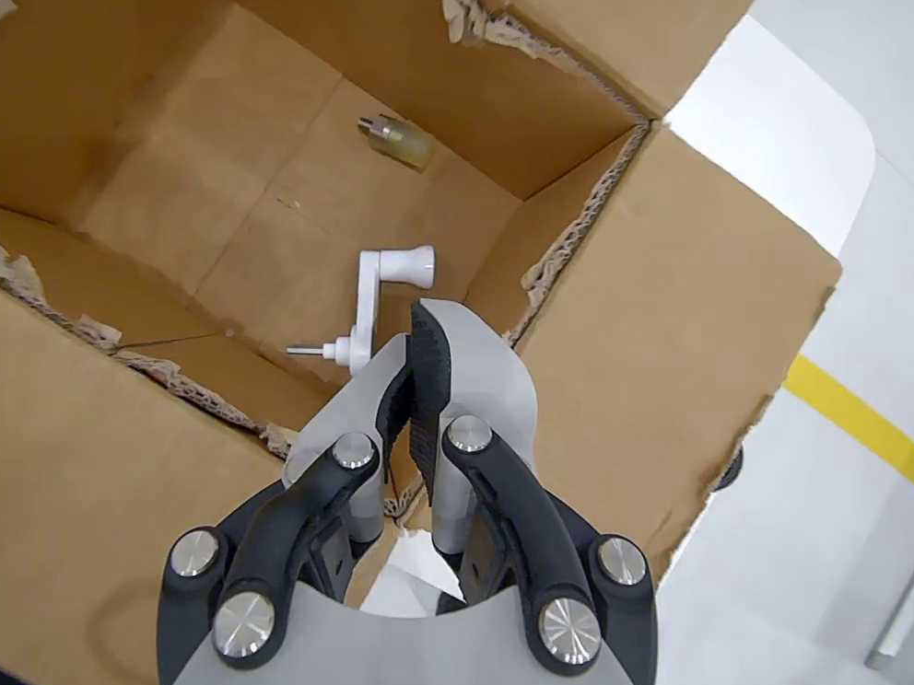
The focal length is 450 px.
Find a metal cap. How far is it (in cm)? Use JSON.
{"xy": [399, 141], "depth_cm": 32.9}
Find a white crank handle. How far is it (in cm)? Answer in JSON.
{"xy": [372, 303], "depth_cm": 33.1}
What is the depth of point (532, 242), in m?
0.264
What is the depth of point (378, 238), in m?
0.352
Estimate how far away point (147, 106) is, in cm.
33.0
